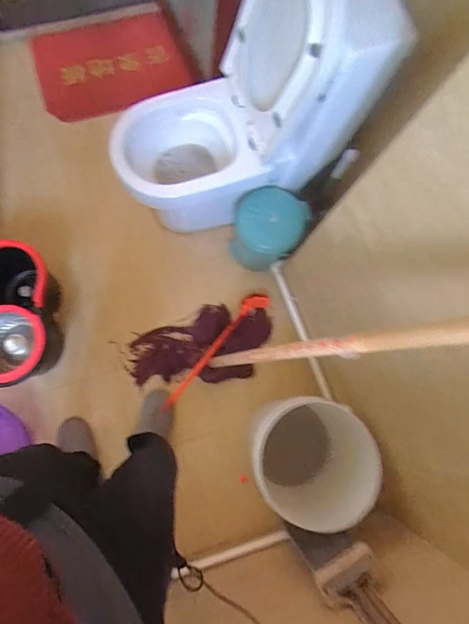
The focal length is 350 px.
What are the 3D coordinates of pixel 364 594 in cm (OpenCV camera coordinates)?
(25.2, 55.2, 74.7)

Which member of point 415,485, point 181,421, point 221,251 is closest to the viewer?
point 415,485

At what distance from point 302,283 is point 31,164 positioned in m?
1.16

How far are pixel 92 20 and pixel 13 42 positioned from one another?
567mm

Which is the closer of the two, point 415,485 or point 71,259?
point 415,485

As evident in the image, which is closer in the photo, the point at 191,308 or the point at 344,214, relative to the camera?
the point at 344,214

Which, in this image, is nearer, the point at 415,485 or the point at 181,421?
the point at 415,485

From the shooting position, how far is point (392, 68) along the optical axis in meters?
0.74

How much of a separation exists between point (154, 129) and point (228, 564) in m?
1.30

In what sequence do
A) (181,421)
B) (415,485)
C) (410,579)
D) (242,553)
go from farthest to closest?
(181,421) > (242,553) > (415,485) > (410,579)

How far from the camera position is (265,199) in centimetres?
112.9

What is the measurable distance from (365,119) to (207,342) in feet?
2.66

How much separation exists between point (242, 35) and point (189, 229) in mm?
622

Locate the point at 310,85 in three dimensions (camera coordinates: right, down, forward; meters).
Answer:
(0.150, -0.454, 0.701)

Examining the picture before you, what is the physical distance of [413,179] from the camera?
0.55 m

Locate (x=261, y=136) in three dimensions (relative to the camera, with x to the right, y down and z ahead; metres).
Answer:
(0.069, -0.458, 0.905)

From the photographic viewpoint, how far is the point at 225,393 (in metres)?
1.25

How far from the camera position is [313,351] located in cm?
66.5

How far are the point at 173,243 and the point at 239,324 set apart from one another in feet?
1.29

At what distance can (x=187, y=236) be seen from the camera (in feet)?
4.28

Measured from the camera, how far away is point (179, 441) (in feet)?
3.89

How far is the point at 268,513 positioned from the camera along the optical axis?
3.993 feet

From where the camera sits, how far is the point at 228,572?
3.204 feet
